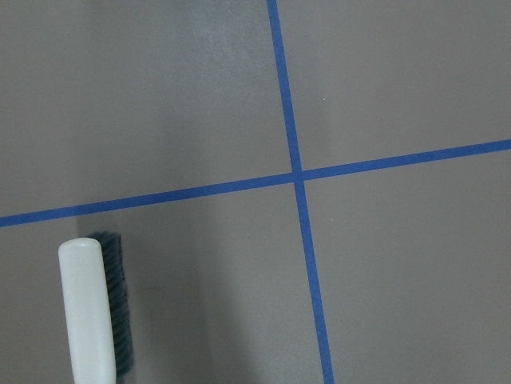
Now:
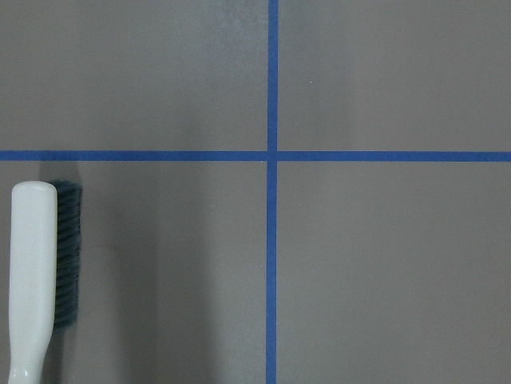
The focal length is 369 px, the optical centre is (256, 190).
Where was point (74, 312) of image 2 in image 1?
[131, 357]
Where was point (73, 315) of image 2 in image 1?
[130, 360]
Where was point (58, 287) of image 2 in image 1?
[113, 335]
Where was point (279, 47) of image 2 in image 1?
[288, 70]
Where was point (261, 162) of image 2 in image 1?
[288, 184]
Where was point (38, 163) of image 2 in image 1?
[76, 218]
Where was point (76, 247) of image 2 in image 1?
[123, 294]
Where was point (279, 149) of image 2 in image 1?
[303, 168]
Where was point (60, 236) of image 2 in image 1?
[108, 288]
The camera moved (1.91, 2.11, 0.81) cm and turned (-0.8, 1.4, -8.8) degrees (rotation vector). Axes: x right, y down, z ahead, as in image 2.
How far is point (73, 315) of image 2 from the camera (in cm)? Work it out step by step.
Match in image 1: (130, 360)
Lens distortion: small
Without the rotation = (130, 360) rotated by (0.8, -1.4, 8.8) degrees = (96, 333)
Shift in x = 96 - 73 = 23 px
Pixels from centre = 96 - 256 = -160 px
Depth = (focal length * move right - pixels from centre * move ahead) / shift = (369 * 1.91 - (-160) * 0.81) / 23 = (704.79 - (-129.6)) / 23 = 834.39 / 23 = 36.3 cm
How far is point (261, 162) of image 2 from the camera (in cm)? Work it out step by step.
Match in image 1: (288, 184)
Lens distortion: small
Without the rotation = (288, 184) rotated by (0.8, -1.4, 8.8) degrees = (280, 183)
Shift in y = 183 - 162 = 21 px
Pixels from centre = 183 - 190 = -7 px
Depth = (focal length * move down - pixels from centre * move ahead) / shift = (369 * 2.11 - (-7) * 0.81) / 21 = (778.59 - (-5.67)) / 21 = 784.26 / 21 = 37.3 cm
